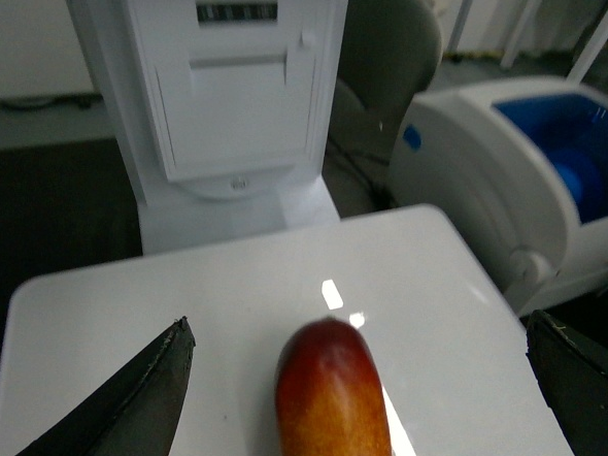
The distance between the camera and the spot at (425, 430) comes out to 259 millimeters.
The estimated depth of the spot at (504, 273) from the camera is 345 millimeters.
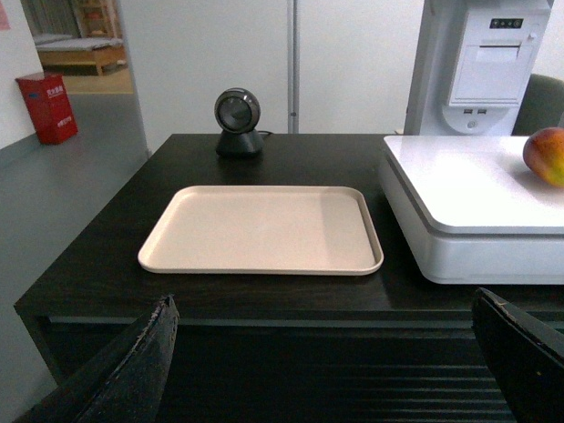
The distance between the camera and the spot at (184, 215) comes out to 557 millimeters.
The estimated depth of the spot at (189, 335) from the camera is 398 millimeters.
